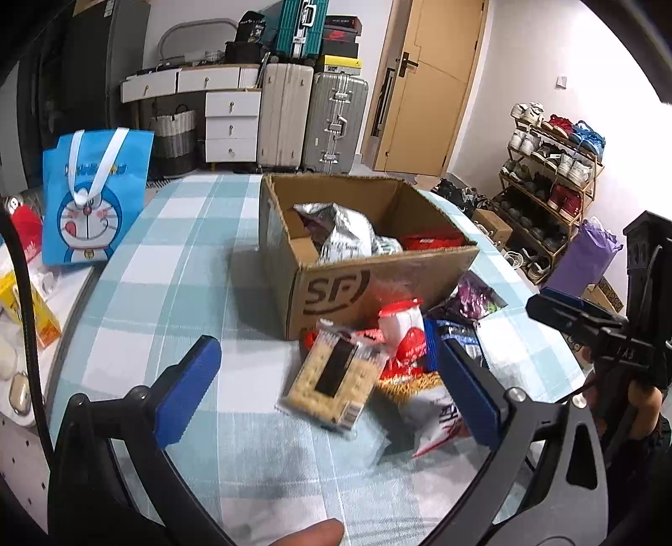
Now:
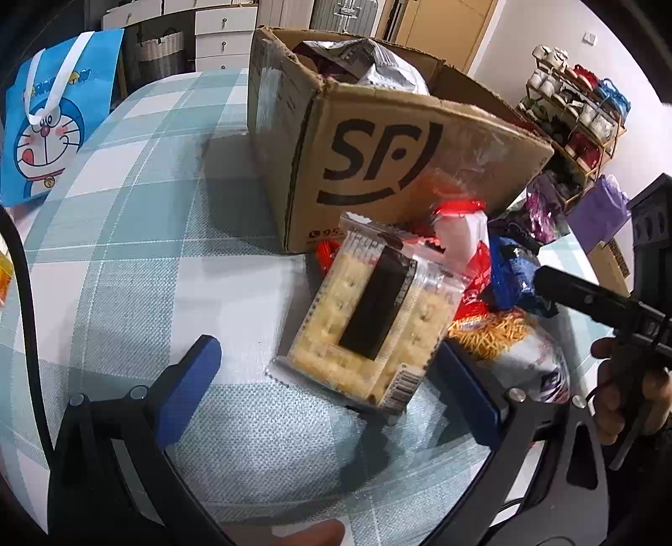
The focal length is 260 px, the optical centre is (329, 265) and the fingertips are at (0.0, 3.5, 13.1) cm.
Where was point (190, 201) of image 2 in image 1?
[223, 303]
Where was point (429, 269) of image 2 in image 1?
[365, 349]
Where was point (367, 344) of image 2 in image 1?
[330, 389]
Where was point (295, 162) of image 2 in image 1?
[290, 298]
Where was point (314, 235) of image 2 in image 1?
[303, 330]
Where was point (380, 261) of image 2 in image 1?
[336, 345]
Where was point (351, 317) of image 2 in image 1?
[321, 375]
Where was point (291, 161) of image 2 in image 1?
[288, 294]
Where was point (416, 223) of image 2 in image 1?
[369, 318]
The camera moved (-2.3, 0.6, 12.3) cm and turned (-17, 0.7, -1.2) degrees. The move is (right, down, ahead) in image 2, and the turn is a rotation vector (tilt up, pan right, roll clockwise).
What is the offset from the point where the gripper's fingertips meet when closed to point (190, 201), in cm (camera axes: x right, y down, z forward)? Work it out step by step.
Match in image 1: (223, 303)
Lens distortion: too large to triangulate
Estimated depth ~ 19.8 cm
Right of the camera ~ -12.1 cm
Down from the camera ~ -5.6 cm
Offset = (right, down, depth) - fingertips = (-12.1, -5.6, 19.8) - (0.0, 3.5, 13.1) = (-12.1, -9.1, 6.7) cm
Would the fingertips close on that exact spot? no
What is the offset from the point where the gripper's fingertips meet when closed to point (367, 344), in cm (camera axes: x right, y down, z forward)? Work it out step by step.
Match in image 1: (330, 389)
Lens distortion: small
With the camera's turn undone = (330, 389) rotated by (17, -0.7, 1.2) degrees = (325, 304)
Disparity in x = 325 - 367 = -42 px
Pixels from centre = 325 - 329 = -4 px
Depth = (focal length * move right - pixels from centre * move ahead) / disparity = (260 * (-2.3) - (-4) * 12.3) / (-42) = (-598 - (-49.2)) / (-42) = -548.8 / (-42) = 13.1 cm
Right of the camera ~ 2.0 cm
Down from the camera ~ 4.2 cm
Offset = (right, down, depth) - fingertips = (2.0, 4.2, 13.1) - (0.0, 3.5, 13.1) = (2.0, 0.7, 0.0) cm
Would the fingertips close on that exact spot? maybe
